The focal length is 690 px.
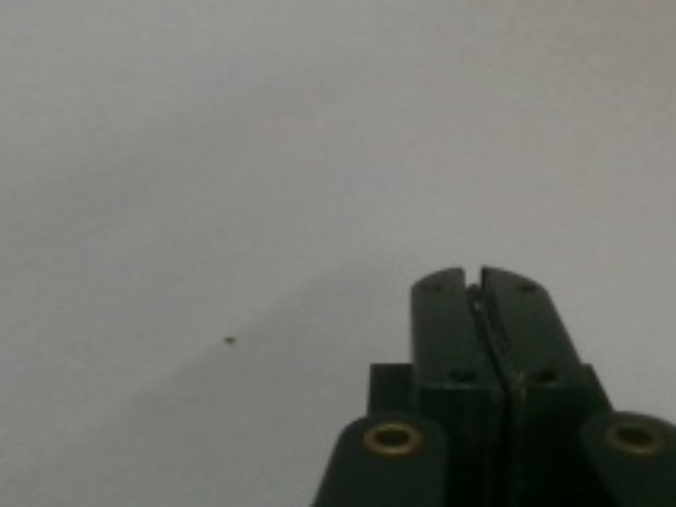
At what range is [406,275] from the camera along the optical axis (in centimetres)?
14.6

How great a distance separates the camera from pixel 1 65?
0.556 feet

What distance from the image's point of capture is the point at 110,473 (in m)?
0.123

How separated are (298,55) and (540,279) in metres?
0.082

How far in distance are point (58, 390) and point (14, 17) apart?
9.8cm

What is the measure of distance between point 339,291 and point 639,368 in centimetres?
6.4

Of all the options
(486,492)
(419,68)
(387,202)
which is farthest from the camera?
(419,68)

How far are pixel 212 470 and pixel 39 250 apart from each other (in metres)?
0.058

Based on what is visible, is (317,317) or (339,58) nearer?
(317,317)

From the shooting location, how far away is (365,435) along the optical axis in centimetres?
7.4

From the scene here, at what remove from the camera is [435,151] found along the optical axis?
0.164 m

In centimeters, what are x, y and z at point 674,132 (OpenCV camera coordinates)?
(8.6, -3.1, 17.1)

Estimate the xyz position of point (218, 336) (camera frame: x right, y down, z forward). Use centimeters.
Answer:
(-2.3, 1.6, 13.7)

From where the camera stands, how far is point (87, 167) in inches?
6.15

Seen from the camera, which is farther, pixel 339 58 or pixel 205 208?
pixel 339 58

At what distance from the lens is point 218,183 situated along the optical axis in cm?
15.6

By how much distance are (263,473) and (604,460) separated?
0.240 feet

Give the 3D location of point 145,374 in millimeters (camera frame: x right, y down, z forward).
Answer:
(-36, 23, 133)

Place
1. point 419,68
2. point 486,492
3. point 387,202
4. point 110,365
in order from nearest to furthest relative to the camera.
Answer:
point 486,492 → point 110,365 → point 387,202 → point 419,68

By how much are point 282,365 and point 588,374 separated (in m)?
0.068

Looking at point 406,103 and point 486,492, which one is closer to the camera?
point 486,492

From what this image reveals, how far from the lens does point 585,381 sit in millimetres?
76

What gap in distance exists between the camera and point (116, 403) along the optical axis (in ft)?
0.426
